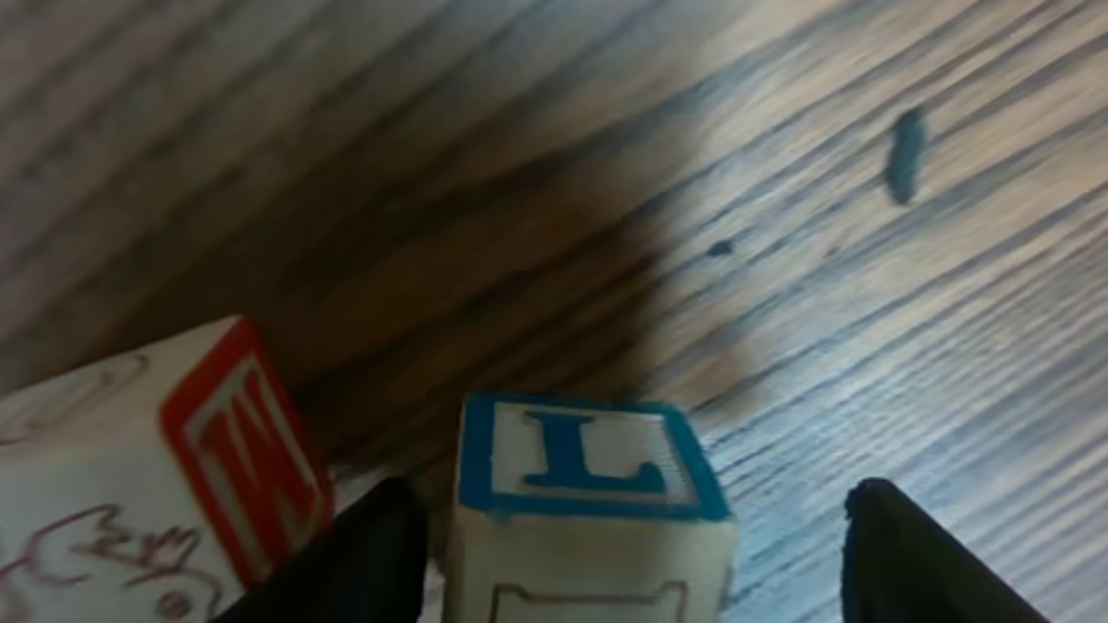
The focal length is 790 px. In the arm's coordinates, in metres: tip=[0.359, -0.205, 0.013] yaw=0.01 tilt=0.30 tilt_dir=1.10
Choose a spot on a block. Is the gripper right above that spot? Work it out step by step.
Block: at (590, 543)
Going straight down, the gripper lands at: (615, 522)
Offset right in the picture ≈ -0.005 m
Offset up in the picture ≈ 0.006 m (measured in the arm's xy plane; from this camera angle, the point appears below the landing spot)
Picture right, in the arm's axes = (cos(yaw), sin(yaw)) = (cos(0.01), sin(0.01)) = (1.000, 0.010)
Picture up, in the arm's axes = (-sin(yaw), cos(yaw)) = (-0.010, 1.000)
Move = offset right × picture right + offset up × picture up = -0.005 × (1.000, 0.010) + 0.006 × (-0.010, 1.000) = (-0.005, 0.006) m
New position = tip + move = (0.359, -0.205) + (-0.005, 0.006) = (0.354, -0.199) m
Length of the move = √((-0.005)² + 0.006²) = 0.008 m
Lined up (within 0.02 m)? 0.008 < 0.02, so yes
